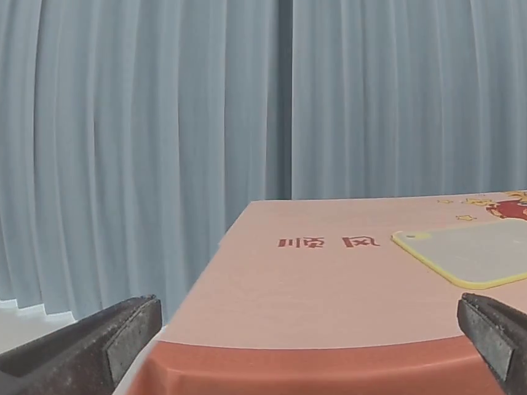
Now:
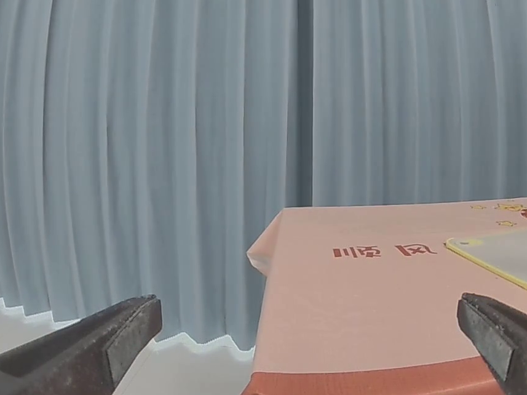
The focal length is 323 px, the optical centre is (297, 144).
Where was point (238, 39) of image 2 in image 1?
[219, 36]
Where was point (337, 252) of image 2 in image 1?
[283, 242]
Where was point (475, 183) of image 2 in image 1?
[457, 178]
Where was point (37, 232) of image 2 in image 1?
[28, 226]
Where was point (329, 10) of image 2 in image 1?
[309, 6]
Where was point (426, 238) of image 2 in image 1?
[375, 231]
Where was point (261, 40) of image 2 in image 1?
[241, 37]
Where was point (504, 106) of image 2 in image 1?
[487, 101]
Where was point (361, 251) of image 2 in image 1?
[306, 242]
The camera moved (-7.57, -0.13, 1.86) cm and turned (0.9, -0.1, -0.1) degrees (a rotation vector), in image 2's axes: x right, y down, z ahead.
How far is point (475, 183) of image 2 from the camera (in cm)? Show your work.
Match in image 1: (457, 178)
Lens distortion: too large to triangulate
Depth by eye ≈ 124.4 cm
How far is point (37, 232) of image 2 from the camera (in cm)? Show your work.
Match in image 1: (28, 226)
Lens distortion: too large to triangulate
Depth by eye ≈ 123.4 cm
